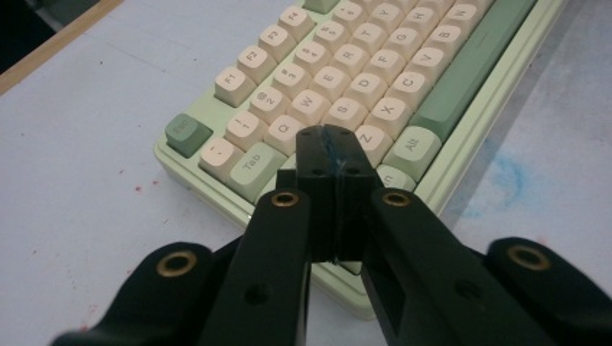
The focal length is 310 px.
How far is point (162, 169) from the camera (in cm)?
20.2
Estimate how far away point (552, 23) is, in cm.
17.2
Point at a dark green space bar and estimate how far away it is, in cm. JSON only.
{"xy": [440, 111], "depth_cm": 14.0}
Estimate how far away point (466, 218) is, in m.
0.142
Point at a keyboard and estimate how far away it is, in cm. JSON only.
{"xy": [400, 69], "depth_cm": 16.2}
